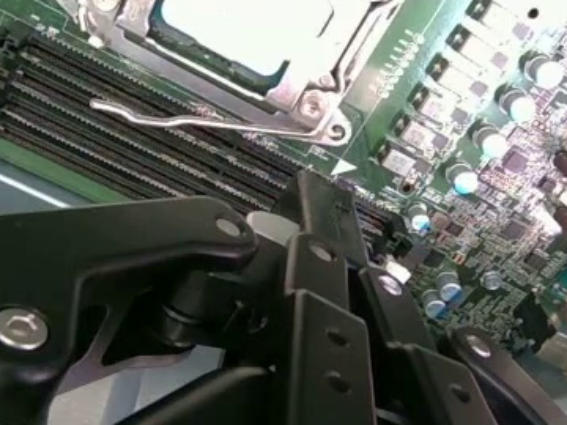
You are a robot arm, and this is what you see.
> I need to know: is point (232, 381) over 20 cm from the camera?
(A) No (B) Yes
A
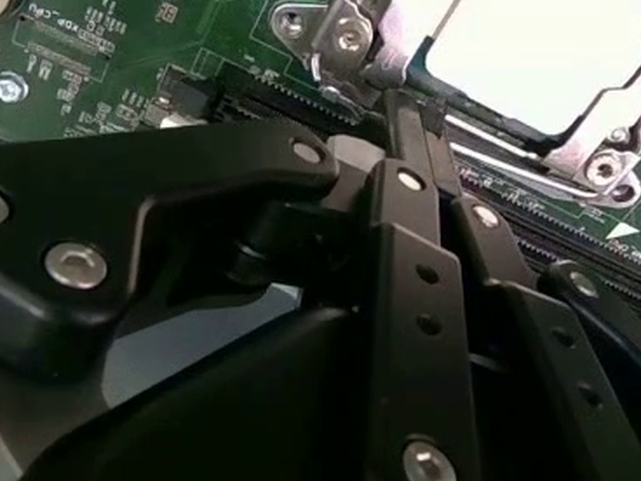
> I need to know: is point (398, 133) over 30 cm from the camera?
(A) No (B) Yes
A
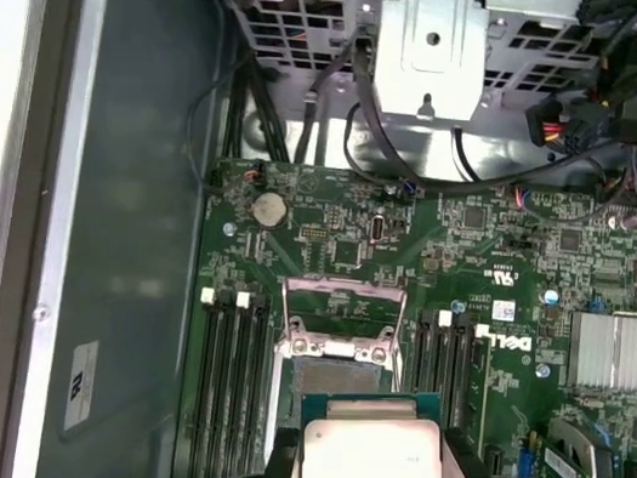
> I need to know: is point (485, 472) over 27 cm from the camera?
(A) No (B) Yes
A
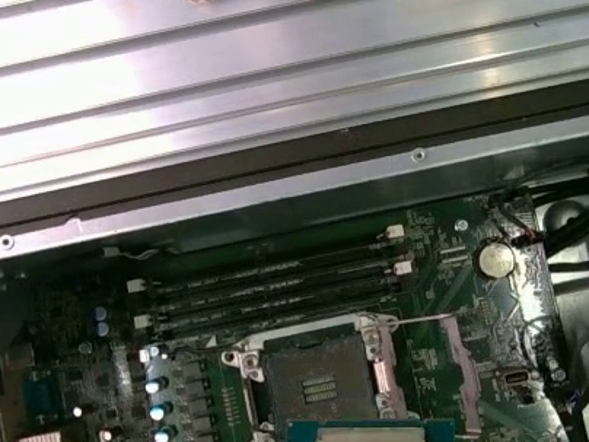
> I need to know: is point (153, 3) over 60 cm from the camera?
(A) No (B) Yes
A
